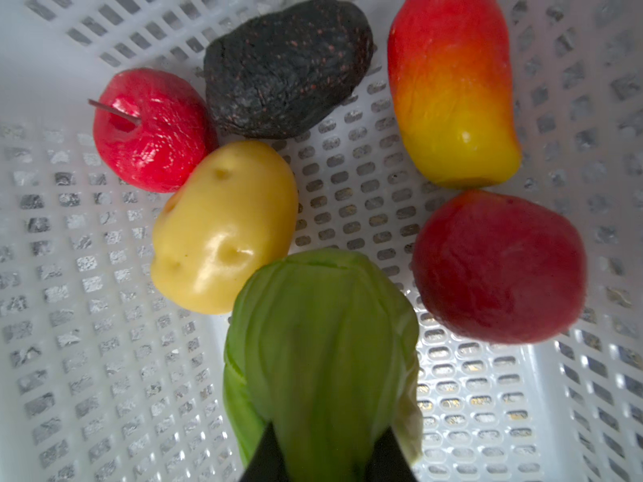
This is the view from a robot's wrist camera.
**Tell me if the point at (364, 231) is farther away than the point at (187, 132).**
yep

**How much distance separates the camera from the point at (227, 39)? No need to be exact.**
12 cm

**How far from the camera would you say the point at (86, 171) is? No need to be exact.**
15 cm

**is the point at (337, 130) closer than 40 cm to the camera**
yep

